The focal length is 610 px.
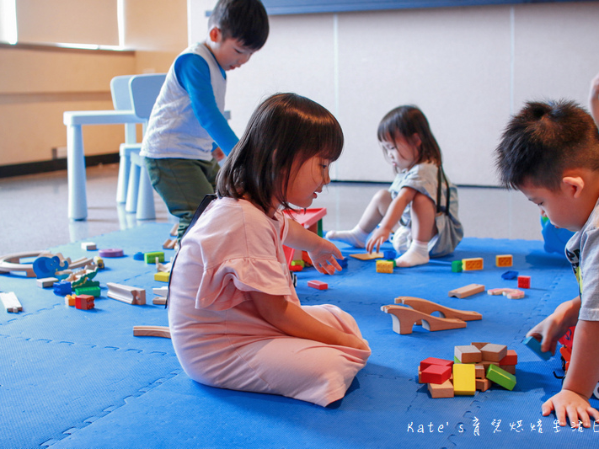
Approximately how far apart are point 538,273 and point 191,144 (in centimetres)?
119

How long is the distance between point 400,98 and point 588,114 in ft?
9.90

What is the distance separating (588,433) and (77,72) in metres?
4.83

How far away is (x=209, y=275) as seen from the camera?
1.02 metres

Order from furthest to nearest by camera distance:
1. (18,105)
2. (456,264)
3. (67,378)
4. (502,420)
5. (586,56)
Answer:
(18,105), (586,56), (456,264), (67,378), (502,420)

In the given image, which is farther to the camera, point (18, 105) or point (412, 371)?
point (18, 105)

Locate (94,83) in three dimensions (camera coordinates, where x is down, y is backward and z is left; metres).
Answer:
(-1.19, -5.12, 1.73)

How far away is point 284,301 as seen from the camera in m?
1.05

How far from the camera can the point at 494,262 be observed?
6.65 feet

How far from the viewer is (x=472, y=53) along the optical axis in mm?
3705

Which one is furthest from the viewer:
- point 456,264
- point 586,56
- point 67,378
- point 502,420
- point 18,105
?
point 18,105

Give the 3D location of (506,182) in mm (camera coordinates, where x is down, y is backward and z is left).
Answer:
(-70, -1007, -344)

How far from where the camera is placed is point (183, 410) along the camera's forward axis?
3.30 ft

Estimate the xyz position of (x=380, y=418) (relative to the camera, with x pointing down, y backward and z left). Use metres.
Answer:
(0.31, -0.97, -0.13)

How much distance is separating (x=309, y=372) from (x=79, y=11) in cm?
475

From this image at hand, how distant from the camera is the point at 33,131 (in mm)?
4547

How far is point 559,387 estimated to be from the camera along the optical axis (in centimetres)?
106

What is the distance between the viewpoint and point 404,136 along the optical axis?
211 centimetres

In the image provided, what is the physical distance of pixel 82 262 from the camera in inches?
77.3

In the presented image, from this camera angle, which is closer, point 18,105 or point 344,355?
point 344,355

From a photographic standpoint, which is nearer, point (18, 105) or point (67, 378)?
point (67, 378)

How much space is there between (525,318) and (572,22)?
8.79 ft

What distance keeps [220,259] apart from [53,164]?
166 inches
